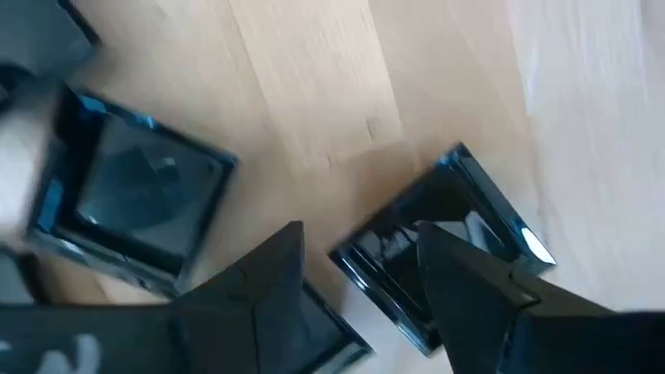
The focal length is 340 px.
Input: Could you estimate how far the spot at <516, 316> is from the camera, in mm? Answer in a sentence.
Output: The z-distance from the camera to the spot at <516, 316> is 60 mm.
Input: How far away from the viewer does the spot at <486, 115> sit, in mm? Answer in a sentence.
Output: In camera coordinates, the spot at <486, 115> has a depth of 112 mm.
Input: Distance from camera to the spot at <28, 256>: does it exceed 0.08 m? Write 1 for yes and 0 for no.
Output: 1
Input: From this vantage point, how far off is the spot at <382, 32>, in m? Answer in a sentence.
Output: The distance from the camera to the spot at <382, 32> is 0.108 m.
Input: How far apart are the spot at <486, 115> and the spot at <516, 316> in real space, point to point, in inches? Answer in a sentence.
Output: The spot at <486, 115> and the spot at <516, 316> are 2.9 in apart.
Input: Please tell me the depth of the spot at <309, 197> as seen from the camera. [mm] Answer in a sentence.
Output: The spot at <309, 197> lies at roughly 114 mm from the camera.
